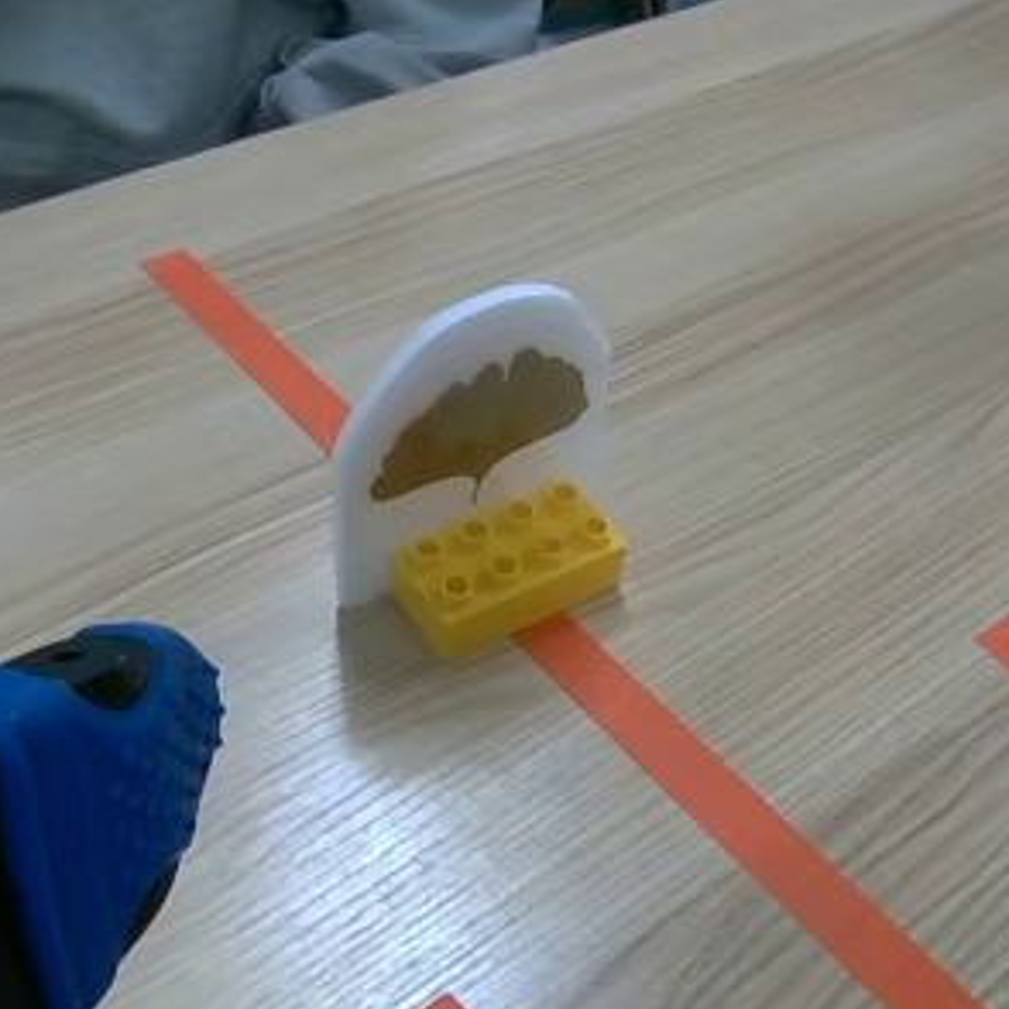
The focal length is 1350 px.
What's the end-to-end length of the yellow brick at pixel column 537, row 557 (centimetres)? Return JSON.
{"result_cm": 6.6}
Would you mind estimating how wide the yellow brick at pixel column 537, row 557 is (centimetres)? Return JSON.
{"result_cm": 3.6}
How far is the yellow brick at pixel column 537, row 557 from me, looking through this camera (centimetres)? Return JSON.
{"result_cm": 39.6}
